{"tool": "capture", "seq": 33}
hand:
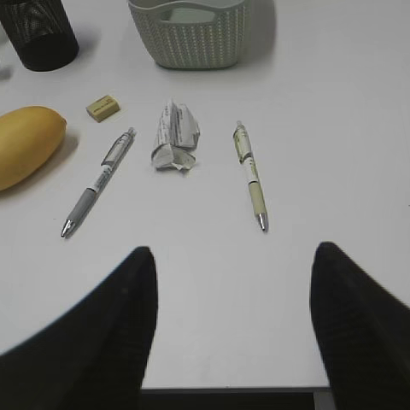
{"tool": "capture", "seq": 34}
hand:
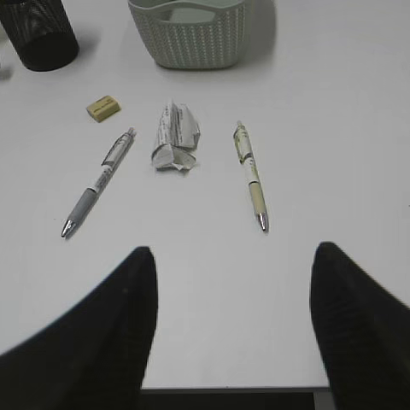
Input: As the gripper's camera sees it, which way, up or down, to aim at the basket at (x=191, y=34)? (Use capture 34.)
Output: up
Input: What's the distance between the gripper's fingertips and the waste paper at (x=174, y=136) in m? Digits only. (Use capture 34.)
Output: 0.329
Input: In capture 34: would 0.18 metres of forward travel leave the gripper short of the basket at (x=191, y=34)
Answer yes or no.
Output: yes
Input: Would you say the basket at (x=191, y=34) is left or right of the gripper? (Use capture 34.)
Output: left
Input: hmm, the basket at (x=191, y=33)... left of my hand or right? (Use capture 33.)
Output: left
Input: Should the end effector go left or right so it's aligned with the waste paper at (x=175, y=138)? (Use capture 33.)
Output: left
